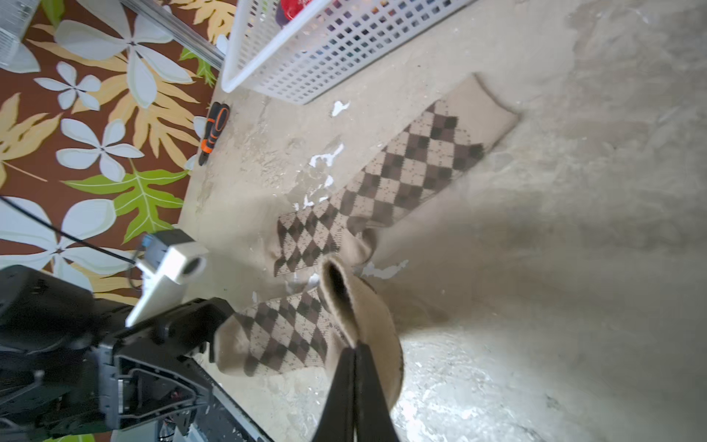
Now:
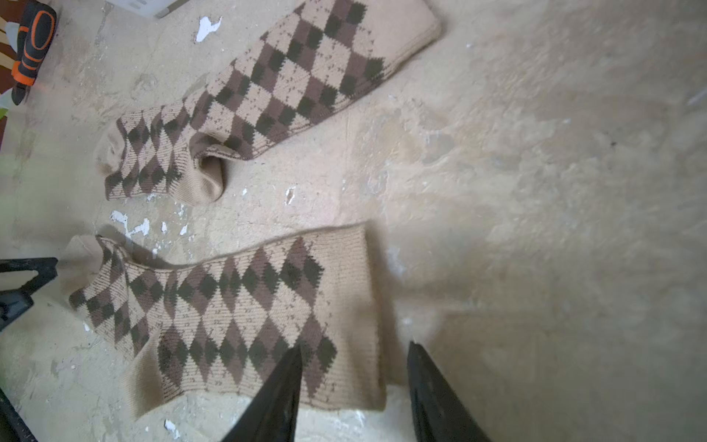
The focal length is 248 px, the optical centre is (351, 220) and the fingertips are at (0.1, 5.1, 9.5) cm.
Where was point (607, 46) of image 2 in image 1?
[605, 95]
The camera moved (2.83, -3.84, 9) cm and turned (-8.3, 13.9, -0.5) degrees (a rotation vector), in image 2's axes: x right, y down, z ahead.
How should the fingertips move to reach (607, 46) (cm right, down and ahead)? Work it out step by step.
Match in image 1: (605, 95)
Lens distortion: small
Corrected for the turn = (605, 95) rotated by (8.3, -13.9, 0.5) degrees = (519, 78)
Shift in x = 519 - 607 = -88 px
Pixels from centre = 519 - 351 = 168 px
Depth = (focal length × move right - pixels from centre × move ahead) / shift = (248 × 2.83 - 168 × 9) / (-88) = (701.84 - 1512) / (-88) = -810.16 / (-88) = 9.2 cm
Right of the camera ≈ 9.5 cm
Down from the camera ≈ -6.0 cm
From the fingertips = (right, down, depth) - fingertips = (9.5, -6.0, 9.2) - (0.1, 5.1, 9.5) = (9.4, -11.1, -0.3) cm
Would the fingertips close on that exact spot? no
